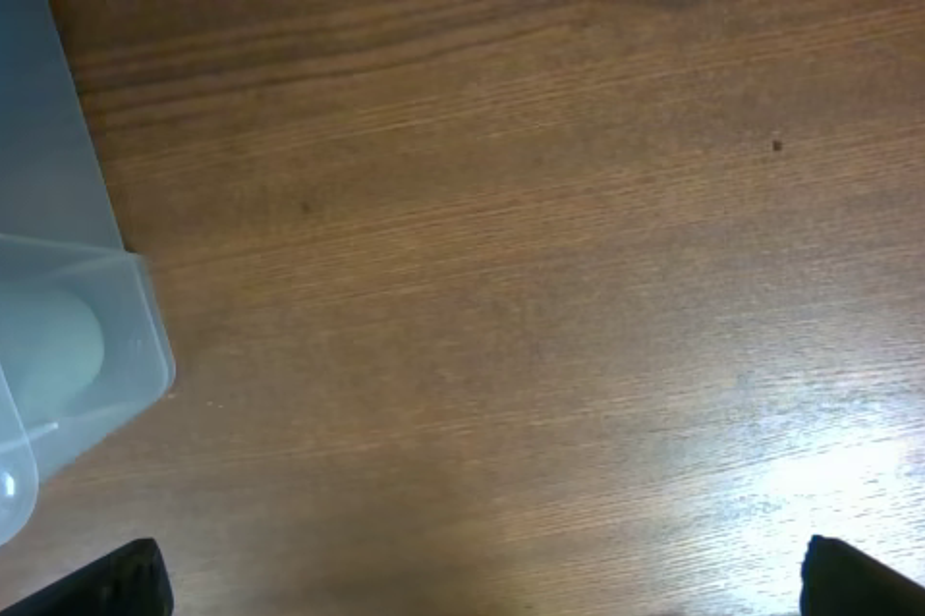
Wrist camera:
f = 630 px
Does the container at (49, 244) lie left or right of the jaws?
I'm going with left.
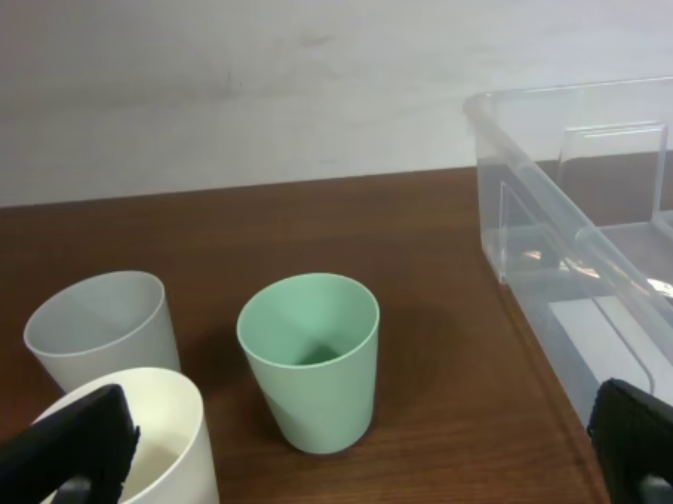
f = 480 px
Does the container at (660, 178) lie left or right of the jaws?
I'm going with right.
